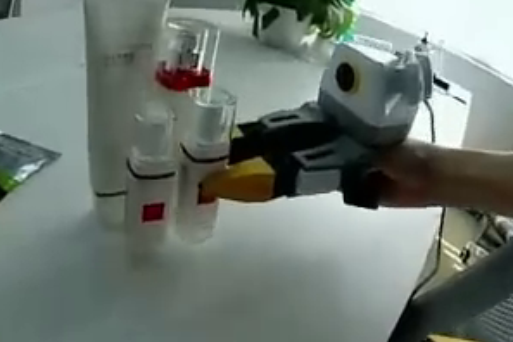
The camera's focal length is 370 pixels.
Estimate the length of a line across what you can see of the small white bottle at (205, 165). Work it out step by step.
Physical size: about 2.8 cm
Endpoints: (181, 161), (221, 168)
Apparent size = sqrt((221 - 181)^2 + (168 - 161)^2) = 41 px
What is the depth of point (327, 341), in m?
0.238
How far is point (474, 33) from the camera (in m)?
1.722
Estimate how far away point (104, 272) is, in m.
0.257
